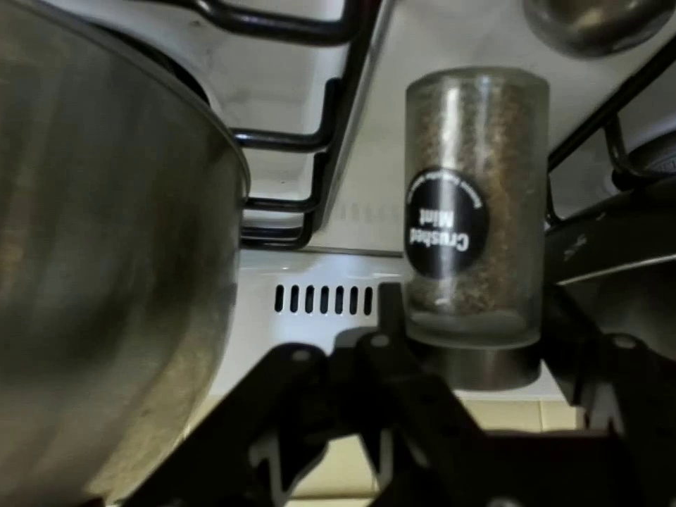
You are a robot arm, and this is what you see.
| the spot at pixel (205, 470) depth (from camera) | 9 centimeters |
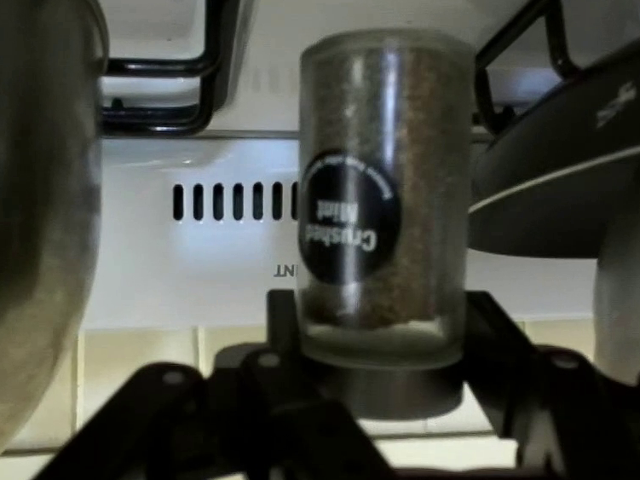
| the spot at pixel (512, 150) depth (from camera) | 21 centimeters |
